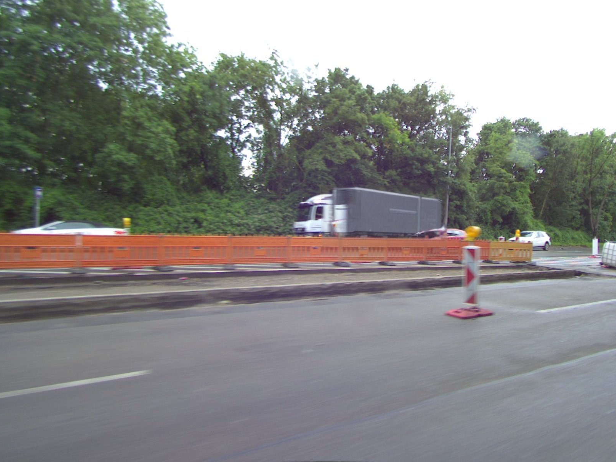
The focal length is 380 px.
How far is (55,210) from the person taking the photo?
2156 centimetres

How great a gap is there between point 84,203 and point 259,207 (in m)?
10.7

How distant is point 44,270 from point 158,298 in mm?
5323

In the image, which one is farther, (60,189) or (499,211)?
(499,211)

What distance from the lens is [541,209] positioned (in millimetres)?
51756

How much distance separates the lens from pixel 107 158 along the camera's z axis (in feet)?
72.3

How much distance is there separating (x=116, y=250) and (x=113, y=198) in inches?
597

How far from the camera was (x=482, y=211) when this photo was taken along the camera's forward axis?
124 feet

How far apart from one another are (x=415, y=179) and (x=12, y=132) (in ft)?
89.2

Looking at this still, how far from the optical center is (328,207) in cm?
2386

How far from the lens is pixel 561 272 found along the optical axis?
15.0 metres

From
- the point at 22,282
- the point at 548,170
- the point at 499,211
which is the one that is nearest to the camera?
the point at 22,282

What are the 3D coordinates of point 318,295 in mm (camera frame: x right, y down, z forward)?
(264, 1539, 9336)

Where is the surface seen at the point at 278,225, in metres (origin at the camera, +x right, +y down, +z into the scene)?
(-2.10, -0.37, 27.03)

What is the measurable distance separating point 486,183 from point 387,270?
2974cm

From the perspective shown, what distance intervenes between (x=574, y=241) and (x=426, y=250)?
39.1 meters

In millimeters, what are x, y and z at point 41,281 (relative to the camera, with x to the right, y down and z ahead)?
(-6727, 1235, 9977)

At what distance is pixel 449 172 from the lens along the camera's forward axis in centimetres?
3525

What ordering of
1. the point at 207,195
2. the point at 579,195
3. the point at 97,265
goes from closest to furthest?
1. the point at 97,265
2. the point at 207,195
3. the point at 579,195

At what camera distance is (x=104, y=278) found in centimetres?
1061

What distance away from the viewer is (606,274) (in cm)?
1453

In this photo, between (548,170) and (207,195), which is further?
(548,170)

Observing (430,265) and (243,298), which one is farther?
(430,265)
